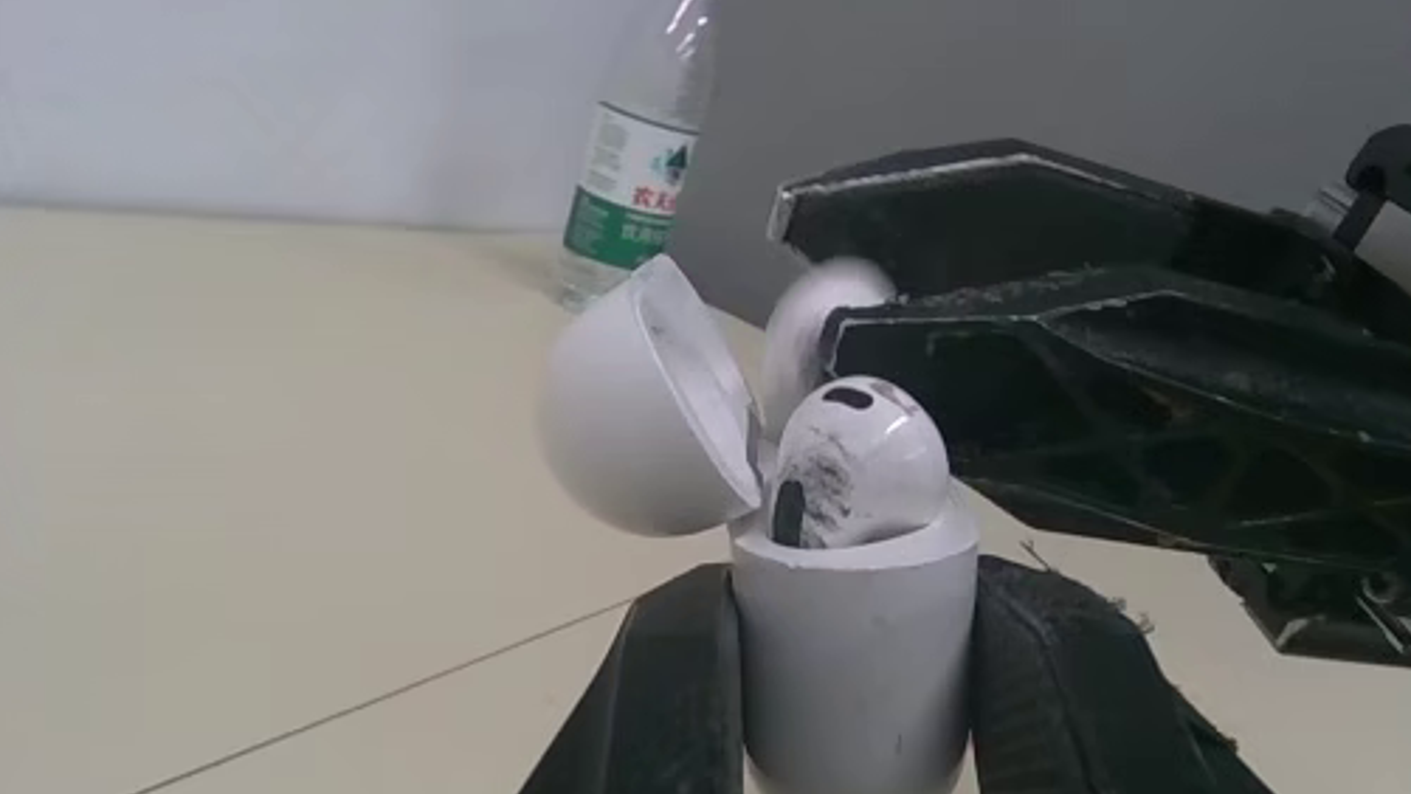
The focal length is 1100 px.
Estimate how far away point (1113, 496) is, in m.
0.102
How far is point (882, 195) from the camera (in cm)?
11.5
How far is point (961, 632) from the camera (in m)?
0.086
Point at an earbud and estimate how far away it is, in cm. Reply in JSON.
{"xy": [863, 457], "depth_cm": 8.4}
